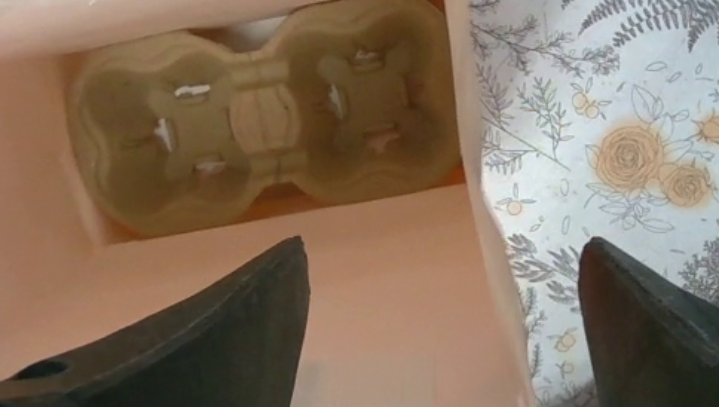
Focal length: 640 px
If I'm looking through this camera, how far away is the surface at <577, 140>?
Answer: 15.0 inches
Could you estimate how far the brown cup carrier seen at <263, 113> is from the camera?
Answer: 14.2 inches
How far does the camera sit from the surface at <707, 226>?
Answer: 15.1 inches
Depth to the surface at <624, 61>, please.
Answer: 14.3 inches
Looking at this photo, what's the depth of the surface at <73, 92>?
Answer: 14.6 inches
